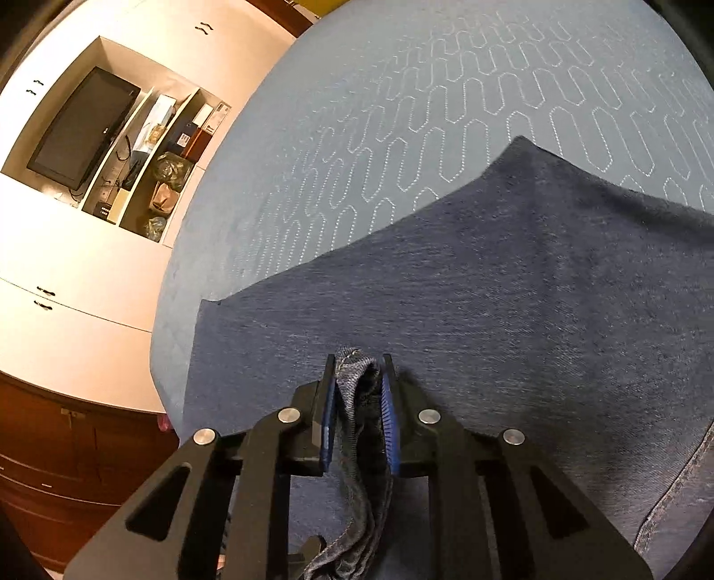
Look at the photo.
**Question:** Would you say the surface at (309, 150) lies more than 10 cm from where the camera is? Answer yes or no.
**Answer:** Yes

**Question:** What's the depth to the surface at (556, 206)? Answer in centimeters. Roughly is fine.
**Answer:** 12 cm

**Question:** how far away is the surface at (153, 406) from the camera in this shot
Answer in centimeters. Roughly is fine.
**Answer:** 120 cm

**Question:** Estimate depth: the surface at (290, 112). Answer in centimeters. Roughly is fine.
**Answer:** 42 cm

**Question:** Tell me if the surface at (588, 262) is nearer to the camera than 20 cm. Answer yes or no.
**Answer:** Yes

